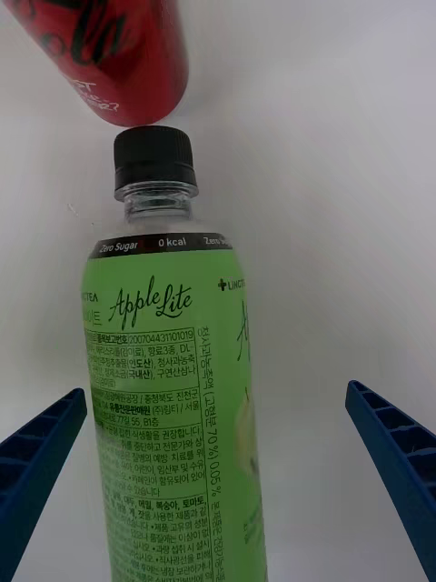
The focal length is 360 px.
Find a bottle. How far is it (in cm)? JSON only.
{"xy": [173, 399], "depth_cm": 11.4}
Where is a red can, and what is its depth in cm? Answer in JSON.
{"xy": [110, 54], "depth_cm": 11.1}
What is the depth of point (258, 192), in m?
0.172
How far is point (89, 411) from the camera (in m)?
0.180
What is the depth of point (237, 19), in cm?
16.7
